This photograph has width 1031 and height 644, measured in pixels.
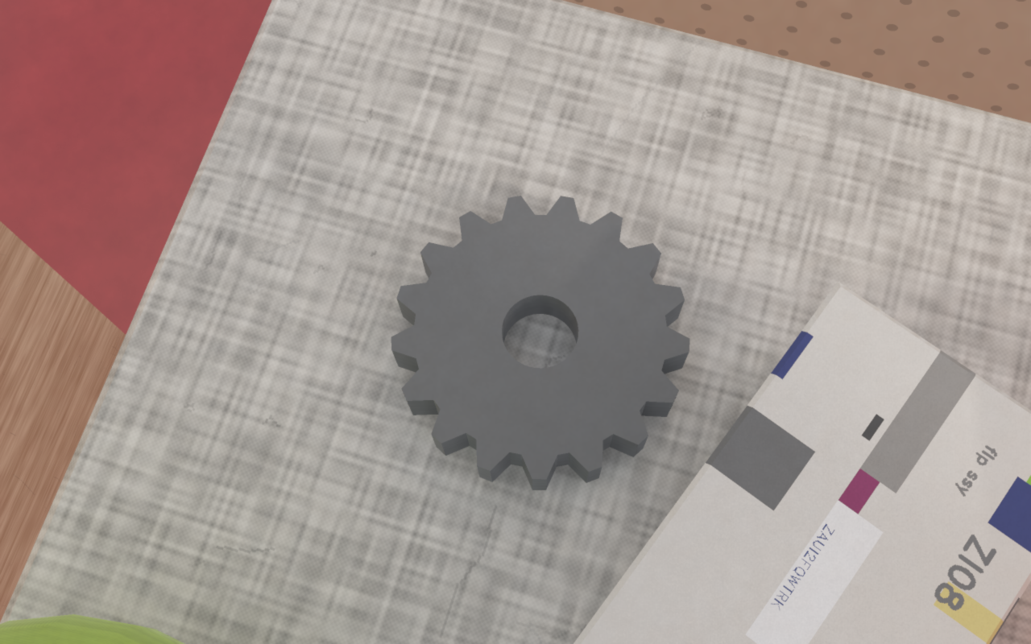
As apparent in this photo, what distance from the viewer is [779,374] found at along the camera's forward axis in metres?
0.168

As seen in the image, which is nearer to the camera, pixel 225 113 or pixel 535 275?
pixel 535 275

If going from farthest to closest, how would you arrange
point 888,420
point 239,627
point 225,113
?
point 225,113
point 239,627
point 888,420

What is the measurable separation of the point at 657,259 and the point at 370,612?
0.253 ft

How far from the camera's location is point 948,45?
1.513 ft

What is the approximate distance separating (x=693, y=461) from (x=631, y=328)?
0.084ft

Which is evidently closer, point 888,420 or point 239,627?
point 888,420

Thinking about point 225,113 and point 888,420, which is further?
point 225,113

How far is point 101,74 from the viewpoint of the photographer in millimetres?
1165

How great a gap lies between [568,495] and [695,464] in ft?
0.074

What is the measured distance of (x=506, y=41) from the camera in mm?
229

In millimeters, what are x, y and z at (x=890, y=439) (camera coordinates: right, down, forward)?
(52, 16, 164)

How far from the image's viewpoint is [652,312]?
0.658ft

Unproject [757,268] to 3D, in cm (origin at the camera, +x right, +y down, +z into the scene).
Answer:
(4.4, -1.0, 21.4)

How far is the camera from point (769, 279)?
213mm

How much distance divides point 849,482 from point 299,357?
3.87 inches

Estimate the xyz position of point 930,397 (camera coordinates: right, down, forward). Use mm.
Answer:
(59, 11, 166)

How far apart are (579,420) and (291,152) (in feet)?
0.252

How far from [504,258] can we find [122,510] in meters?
0.079

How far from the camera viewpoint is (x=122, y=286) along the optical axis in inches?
43.11

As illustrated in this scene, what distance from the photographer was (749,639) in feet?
0.513

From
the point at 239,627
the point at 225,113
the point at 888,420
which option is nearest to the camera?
the point at 888,420

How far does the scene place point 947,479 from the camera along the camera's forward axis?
0.163m
